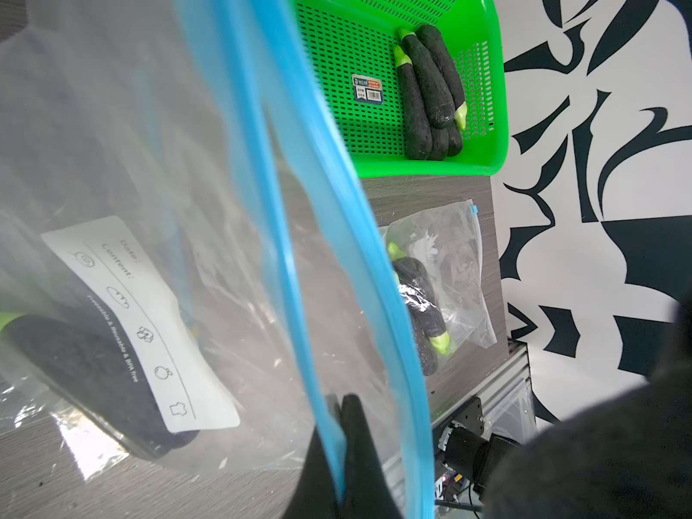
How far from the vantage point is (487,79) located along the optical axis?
0.445m

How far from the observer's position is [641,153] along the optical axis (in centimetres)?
48.1

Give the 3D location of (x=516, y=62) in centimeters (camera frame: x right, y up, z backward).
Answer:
(34.0, 37.1, -58.3)

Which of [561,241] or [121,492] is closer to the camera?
[121,492]

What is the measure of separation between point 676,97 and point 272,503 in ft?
2.479

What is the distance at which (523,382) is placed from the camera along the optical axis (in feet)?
2.239

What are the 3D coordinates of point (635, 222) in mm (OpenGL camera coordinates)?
(485, 59, -505)

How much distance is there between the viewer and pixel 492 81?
1.449 feet

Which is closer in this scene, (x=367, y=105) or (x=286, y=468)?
(x=286, y=468)

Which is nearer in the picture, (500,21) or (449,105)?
(449,105)

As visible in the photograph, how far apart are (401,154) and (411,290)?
200 millimetres

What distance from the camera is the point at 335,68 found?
37.0cm

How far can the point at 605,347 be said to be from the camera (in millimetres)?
576

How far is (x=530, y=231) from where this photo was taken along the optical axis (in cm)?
63.1

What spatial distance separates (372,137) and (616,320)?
21.56 inches

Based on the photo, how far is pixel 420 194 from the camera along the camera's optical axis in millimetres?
484

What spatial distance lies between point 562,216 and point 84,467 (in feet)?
2.510

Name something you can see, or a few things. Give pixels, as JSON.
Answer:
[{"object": "clear zip-top bag", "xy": [92, 180]}]
